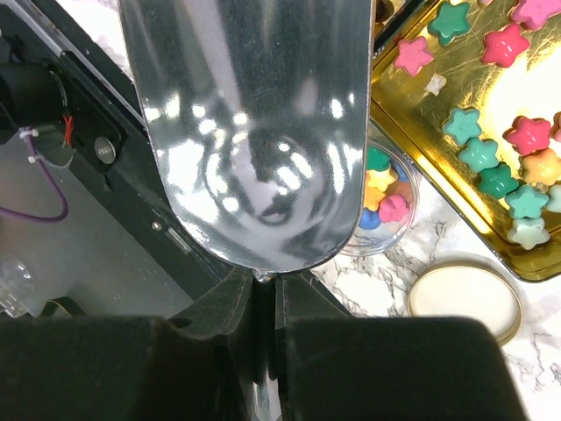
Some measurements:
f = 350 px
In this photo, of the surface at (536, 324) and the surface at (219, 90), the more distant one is the surface at (536, 324).
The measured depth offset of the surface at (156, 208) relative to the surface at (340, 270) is 7 centimeters.
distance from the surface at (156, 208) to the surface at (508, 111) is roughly 34 centimeters
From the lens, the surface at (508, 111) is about 22 centimeters away.
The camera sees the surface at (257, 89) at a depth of 8 centimeters.
